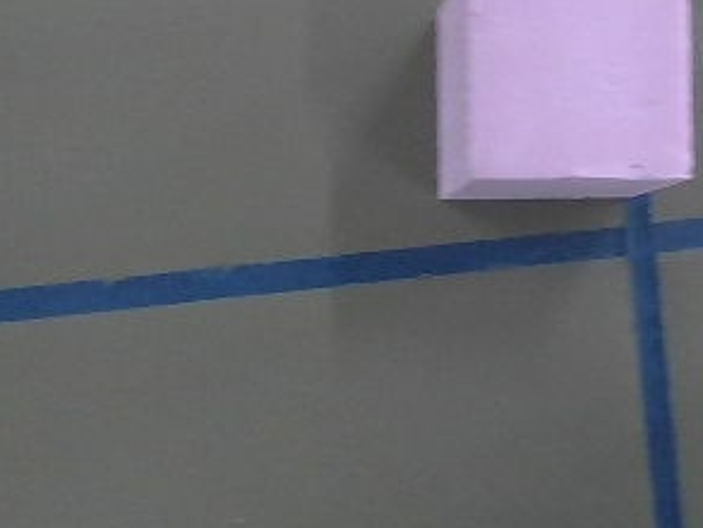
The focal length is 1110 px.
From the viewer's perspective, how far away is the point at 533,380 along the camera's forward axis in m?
0.34

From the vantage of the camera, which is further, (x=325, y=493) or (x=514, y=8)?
(x=325, y=493)

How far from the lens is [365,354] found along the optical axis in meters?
0.34

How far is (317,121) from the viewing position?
34.3 centimetres

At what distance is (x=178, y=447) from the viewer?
1.105 ft

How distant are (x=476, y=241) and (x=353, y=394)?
6.0 centimetres

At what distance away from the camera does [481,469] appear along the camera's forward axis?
0.34 m

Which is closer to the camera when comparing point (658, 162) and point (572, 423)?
point (658, 162)

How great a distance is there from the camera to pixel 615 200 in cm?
34.8

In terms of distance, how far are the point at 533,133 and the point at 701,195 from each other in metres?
0.09

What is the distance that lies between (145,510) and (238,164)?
10.5 centimetres

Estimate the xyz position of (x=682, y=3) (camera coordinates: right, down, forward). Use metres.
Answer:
(0.089, -0.070, 0.289)

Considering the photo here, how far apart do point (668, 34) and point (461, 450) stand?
0.457 feet

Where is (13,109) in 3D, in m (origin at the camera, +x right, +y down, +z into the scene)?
(-0.098, -0.046, 0.337)

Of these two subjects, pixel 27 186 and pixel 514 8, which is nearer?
pixel 514 8

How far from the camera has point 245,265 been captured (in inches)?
13.38

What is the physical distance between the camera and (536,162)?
0.940 ft

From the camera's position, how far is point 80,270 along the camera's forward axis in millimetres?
337

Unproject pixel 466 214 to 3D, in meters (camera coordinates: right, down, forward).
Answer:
(0.036, -0.015, 0.344)

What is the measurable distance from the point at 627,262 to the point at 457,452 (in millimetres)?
80
